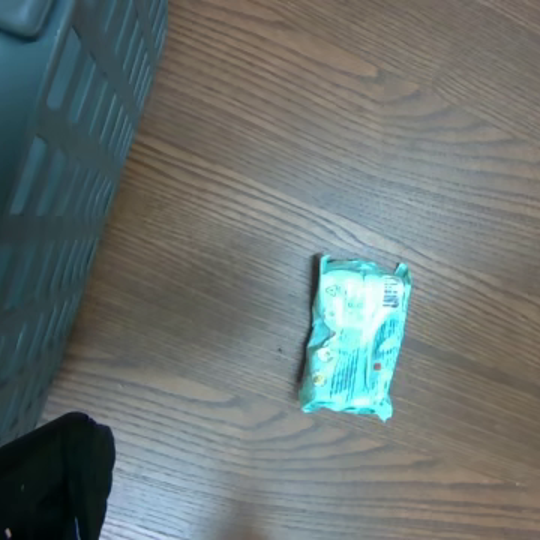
Which way must you shift to be aligned with the green packet @ [360, 305]: left or right?

right

I need the approach-axis distance from the fingertips to the green packet @ [360, 305]. Measure in cm.

25.5 cm

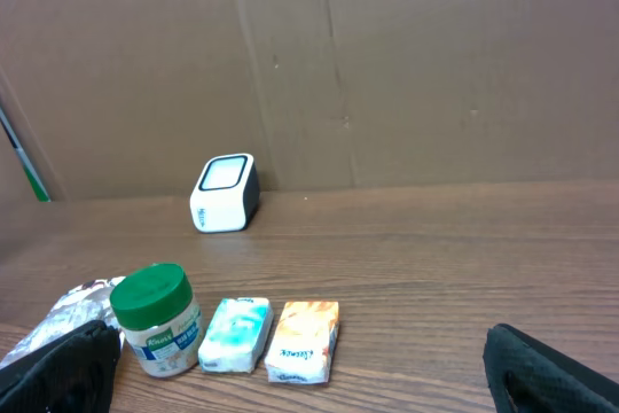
Which way must you shift to be aligned with the jar @ [155, 305]: left or right?

left

I need the approach-axis distance from the fingertips to the jar @ [155, 305]. Measure in cm.

16.8 cm

